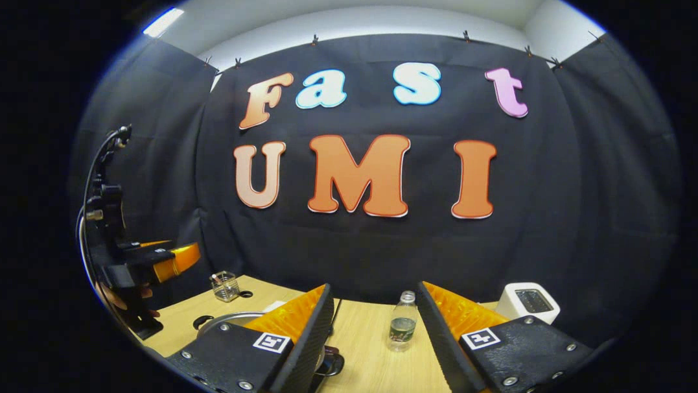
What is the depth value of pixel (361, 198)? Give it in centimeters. 73.0 cm
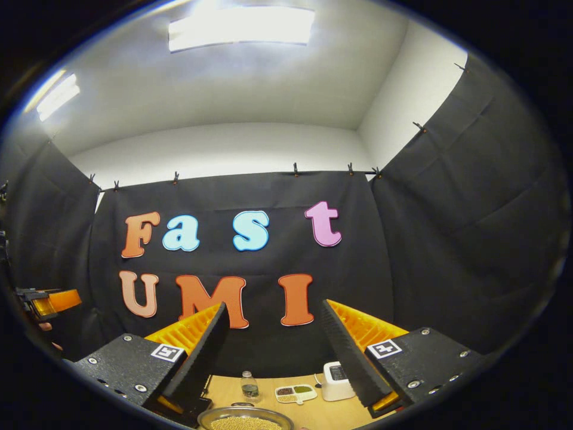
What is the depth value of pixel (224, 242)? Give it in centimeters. 93.0 cm
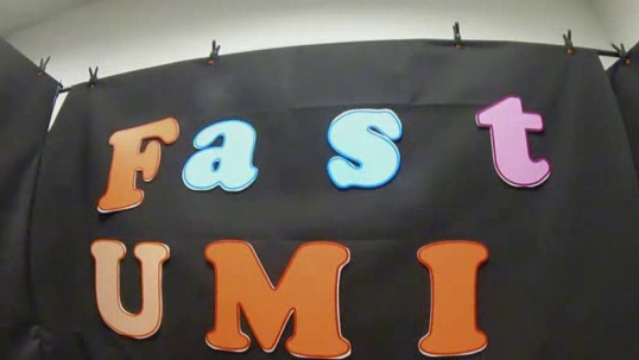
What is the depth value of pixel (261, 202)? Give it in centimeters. 93.2 cm
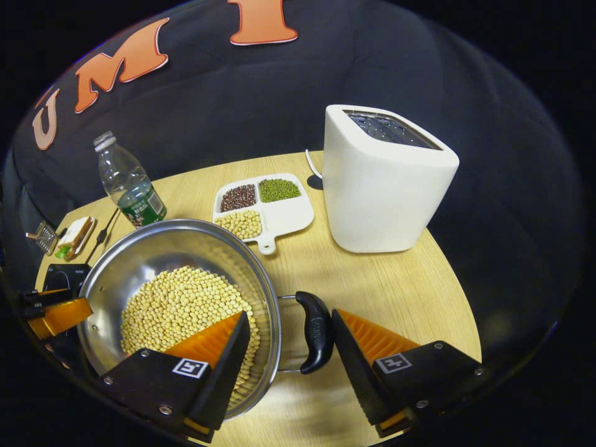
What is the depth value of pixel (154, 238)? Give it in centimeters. 20.8 cm
